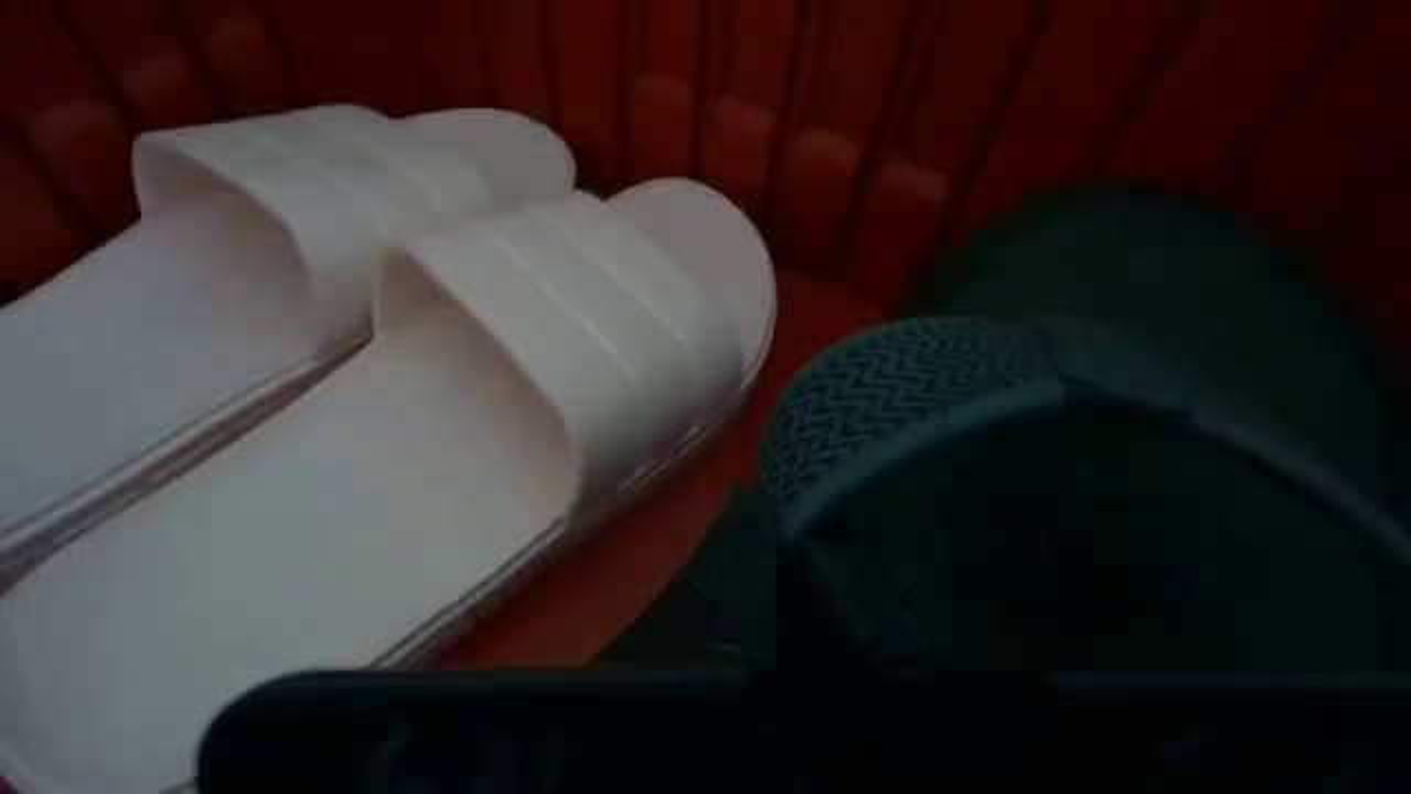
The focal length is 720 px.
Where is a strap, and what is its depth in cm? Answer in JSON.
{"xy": [605, 323], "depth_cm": 19.3}
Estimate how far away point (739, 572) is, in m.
0.07
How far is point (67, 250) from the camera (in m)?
0.24
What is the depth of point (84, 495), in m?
0.18
